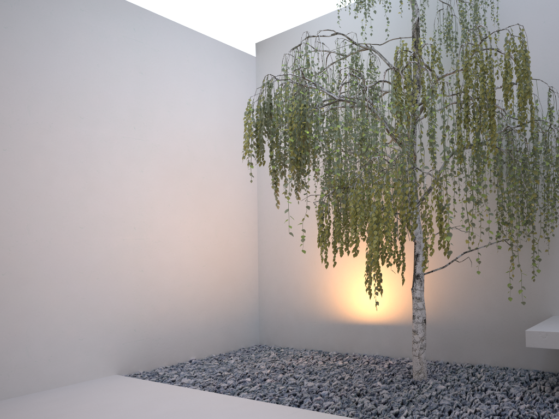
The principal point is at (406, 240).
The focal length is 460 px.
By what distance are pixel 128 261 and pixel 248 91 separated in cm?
224

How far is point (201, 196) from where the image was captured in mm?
4530

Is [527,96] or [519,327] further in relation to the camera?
[519,327]

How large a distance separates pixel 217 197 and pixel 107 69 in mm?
1432

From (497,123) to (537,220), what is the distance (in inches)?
33.7

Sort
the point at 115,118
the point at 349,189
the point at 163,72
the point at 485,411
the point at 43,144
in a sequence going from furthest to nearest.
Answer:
the point at 163,72
the point at 115,118
the point at 43,144
the point at 349,189
the point at 485,411

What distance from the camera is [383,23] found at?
4.26 meters

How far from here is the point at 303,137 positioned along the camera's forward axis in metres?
2.66

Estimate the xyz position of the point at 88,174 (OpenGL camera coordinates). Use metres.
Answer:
(-2.58, 0.53, -3.68)

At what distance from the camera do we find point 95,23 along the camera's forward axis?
3771mm

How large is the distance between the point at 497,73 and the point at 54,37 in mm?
3411

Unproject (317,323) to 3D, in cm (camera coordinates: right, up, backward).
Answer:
(-90, -83, -462)

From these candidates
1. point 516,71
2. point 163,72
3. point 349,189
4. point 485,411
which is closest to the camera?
point 516,71

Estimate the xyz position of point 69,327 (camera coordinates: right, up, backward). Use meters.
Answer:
(-2.59, -0.67, -3.53)

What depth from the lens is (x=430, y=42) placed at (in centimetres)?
400

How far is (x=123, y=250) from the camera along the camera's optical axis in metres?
3.89

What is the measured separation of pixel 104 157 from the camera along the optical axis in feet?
12.4

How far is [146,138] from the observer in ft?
13.4

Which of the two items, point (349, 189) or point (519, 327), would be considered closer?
point (349, 189)

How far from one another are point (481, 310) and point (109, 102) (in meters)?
3.57

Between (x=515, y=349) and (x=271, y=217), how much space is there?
9.68 feet

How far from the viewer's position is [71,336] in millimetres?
3532

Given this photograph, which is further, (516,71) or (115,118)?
(115,118)
